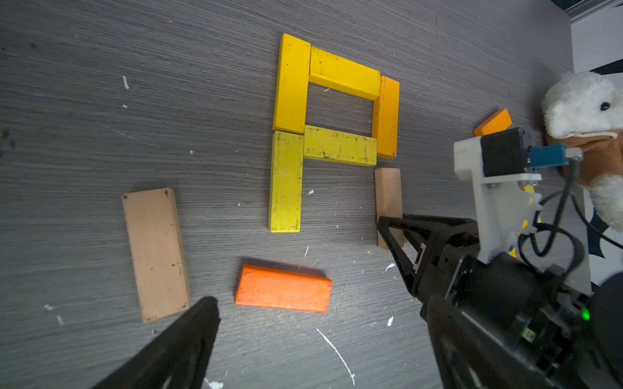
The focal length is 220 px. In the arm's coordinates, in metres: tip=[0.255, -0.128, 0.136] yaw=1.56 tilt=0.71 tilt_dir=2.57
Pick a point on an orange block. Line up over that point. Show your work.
Orange block: at (269, 288)
Spot straight below the gripper: (262, 259)
Offset right in the image ≈ 0.004 m
Offset up in the image ≈ -0.021 m
Image right, in the arm's axes = (cos(yaw), sin(yaw)) = (cos(1.56), sin(1.56)) = (0.011, 1.000)
Image up, in the arm's axes = (-sin(yaw), cos(yaw)) = (-1.000, 0.011)
Move = offset right · image right + offset up · image up = 0.004 · (0.011, 1.000) + (-0.021) · (-1.000, 0.011) = (0.021, 0.004) m
Goal = tip + move = (0.255, -0.128) + (0.021, 0.004) = (0.276, -0.124) m
Length of the move = √(0.021² + 0.004²) = 0.021 m
Lined up already (within 0.02 m)? 0.021 ≥ 0.02, so no
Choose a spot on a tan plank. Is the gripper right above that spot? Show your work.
Tan plank: at (150, 209)
Spot straight below the gripper: (262, 259)
Offset right in the image ≈ -0.086 m
Offset up in the image ≈ 0.043 m
Image right, in the arm's axes = (cos(yaw), sin(yaw)) = (cos(1.56), sin(1.56)) = (0.011, 1.000)
Image up, in the arm's axes = (-sin(yaw), cos(yaw)) = (-1.000, 0.011)
Move = offset right · image right + offset up · image up = -0.086 · (0.011, 1.000) + 0.043 · (-1.000, 0.011) = (-0.044, -0.086) m
Goal = tip + move = (0.255, -0.128) + (-0.044, -0.086) = (0.211, -0.214) m
Length of the move = √((-0.044)² + (-0.086)²) = 0.097 m
Lined up (within 0.02 m)? 0.097 ≥ 0.02, so no
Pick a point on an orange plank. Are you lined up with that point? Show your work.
Orange plank: at (386, 103)
Spot straight below the gripper: (262, 259)
Offset right in the image ≈ 0.138 m
Offset up in the image ≈ 0.165 m
Image right, in the arm's axes = (cos(yaw), sin(yaw)) = (cos(1.56), sin(1.56)) = (0.011, 1.000)
Image up, in the arm's axes = (-sin(yaw), cos(yaw)) = (-1.000, 0.011)
Move = offset right · image right + offset up · image up = 0.138 · (0.011, 1.000) + 0.165 · (-1.000, 0.011) = (-0.163, 0.140) m
Goal = tip + move = (0.255, -0.128) + (-0.163, 0.140) = (0.092, 0.012) m
Length of the move = √((-0.163)² + 0.140²) = 0.215 m
Lined up (within 0.02 m)? 0.215 ≥ 0.02, so no
